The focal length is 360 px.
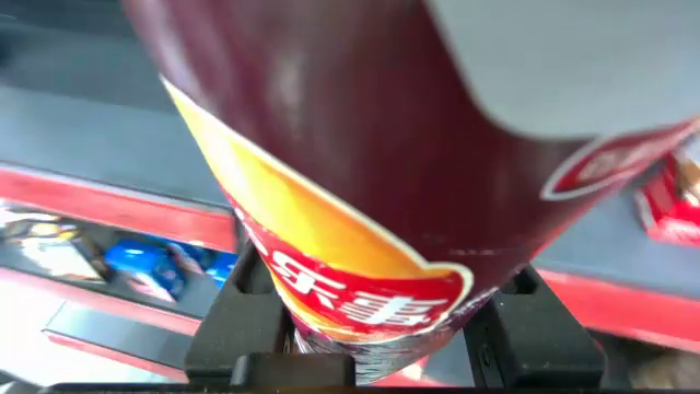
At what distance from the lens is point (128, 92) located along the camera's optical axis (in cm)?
48.3

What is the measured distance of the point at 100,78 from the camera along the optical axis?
1.667ft

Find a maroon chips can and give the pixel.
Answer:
(350, 164)

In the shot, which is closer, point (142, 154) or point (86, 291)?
point (142, 154)

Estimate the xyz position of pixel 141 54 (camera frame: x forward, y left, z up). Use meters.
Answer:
(0.538, 0.314, 0.215)

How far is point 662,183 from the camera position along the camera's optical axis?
298 millimetres

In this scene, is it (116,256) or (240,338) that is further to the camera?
(116,256)

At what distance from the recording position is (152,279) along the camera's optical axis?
0.656 metres

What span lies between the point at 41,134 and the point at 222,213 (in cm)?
29.2

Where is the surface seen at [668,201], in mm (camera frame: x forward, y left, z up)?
(284, -257, -5)

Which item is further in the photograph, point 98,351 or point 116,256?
point 98,351

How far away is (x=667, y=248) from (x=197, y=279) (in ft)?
2.454

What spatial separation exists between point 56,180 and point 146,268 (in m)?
0.288

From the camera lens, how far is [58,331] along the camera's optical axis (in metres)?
1.109

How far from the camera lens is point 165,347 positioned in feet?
3.444

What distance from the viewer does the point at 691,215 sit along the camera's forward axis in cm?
27.4

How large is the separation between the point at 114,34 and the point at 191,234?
1.386ft

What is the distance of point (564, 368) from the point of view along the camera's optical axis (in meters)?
0.068
